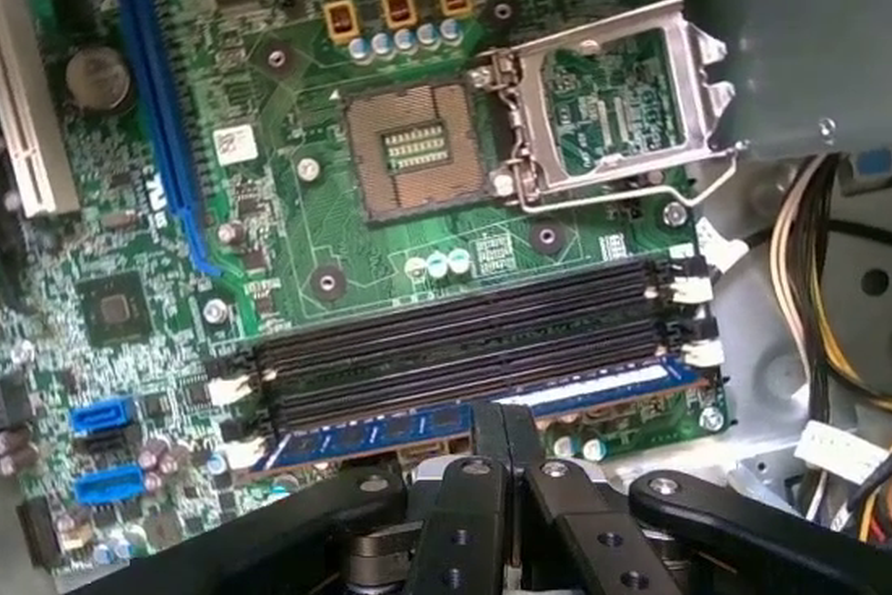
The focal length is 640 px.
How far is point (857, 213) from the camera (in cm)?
22.6
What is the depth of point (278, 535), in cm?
9.5
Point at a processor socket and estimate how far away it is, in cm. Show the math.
Pixel: (414, 149)
Edge pixels: (402, 89), (427, 211)
Apparent span = √((427 − 402)² + (211 − 89)²) = 125 px
Actual span ≈ 4.0 cm
Depth = focal length × actual span / apparent span = 640 × 4.0 / 125 = 20.5 cm
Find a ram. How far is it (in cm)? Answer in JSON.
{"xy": [424, 425], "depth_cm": 19.8}
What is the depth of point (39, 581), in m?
0.220
